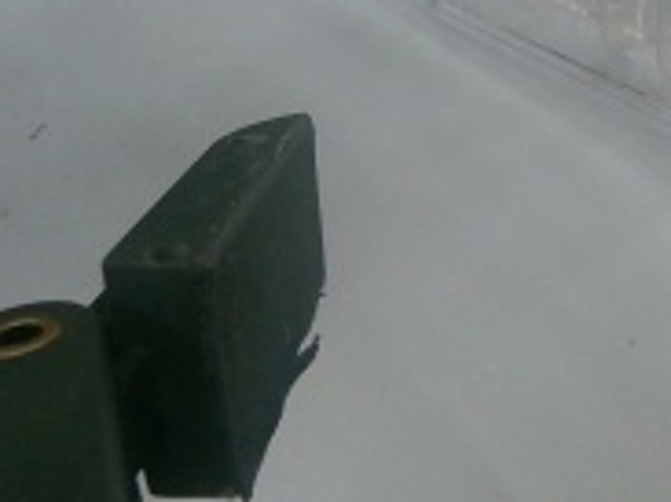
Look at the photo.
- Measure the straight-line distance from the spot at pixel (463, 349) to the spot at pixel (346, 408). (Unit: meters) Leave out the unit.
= 0.035
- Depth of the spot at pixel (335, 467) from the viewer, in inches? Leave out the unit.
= 8.4
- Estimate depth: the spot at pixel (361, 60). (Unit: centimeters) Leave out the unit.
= 31.3
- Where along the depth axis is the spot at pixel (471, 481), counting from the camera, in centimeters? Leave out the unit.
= 20.0
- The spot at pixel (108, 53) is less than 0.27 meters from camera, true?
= No
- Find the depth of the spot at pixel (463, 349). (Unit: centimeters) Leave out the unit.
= 22.3
